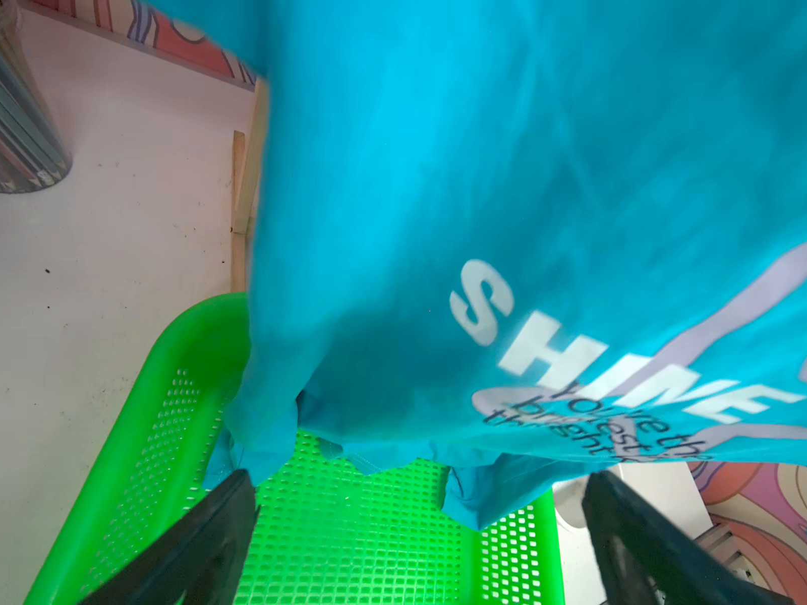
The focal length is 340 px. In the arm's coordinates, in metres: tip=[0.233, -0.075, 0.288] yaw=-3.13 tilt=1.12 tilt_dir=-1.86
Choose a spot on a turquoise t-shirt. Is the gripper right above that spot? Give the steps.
Turquoise t-shirt: at (577, 246)
Going straight down, the gripper lands at: (252, 513)
Offset right in the picture ~ 0.010 m
Offset up in the picture ~ 0.045 m
Picture right, in the arm's axes = (cos(yaw), sin(yaw)) = (cos(-3.13), sin(-3.13)) = (-1.000, -0.012)
Picture up, in the arm's axes = (-sin(yaw), cos(yaw)) = (0.012, -1.000)
Move = offset right * picture right + offset up * picture up = 0.010 * (-1.000, -0.012) + 0.045 * (0.012, -1.000) = (-0.009, -0.045) m
Target = tip + move = (0.233, -0.075) + (-0.009, -0.045) = (0.224, -0.120) m
Distance to move = sqrt((-0.009)**2 + (-0.045)**2) = 0.046 m
Lined up (within 0.02 m)? 0.046 >= 0.02, so no
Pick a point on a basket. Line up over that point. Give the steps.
Basket: at (355, 538)
Going straight down, the gripper lands at: (252, 513)
Offset right in the picture ~ 0.097 m
Offset up in the picture ~ -0.018 m
Picture right, in the arm's axes = (cos(yaw), sin(yaw)) = (cos(-3.13), sin(-3.13)) = (-1.000, -0.012)
Picture up, in the arm's axes = (-sin(yaw), cos(yaw)) = (0.012, -1.000)
Move = offset right * picture right + offset up * picture up = 0.097 * (-1.000, -0.012) + (-0.018) * (0.012, -1.000) = (-0.097, 0.017) m
Target = tip + move = (0.233, -0.075) + (-0.097, 0.017) = (0.136, -0.058) m
Distance to move = sqrt((-0.097)**2 + 0.017**2) = 0.098 m
Lined up already (within 0.02 m)? 0.098 >= 0.02, so no
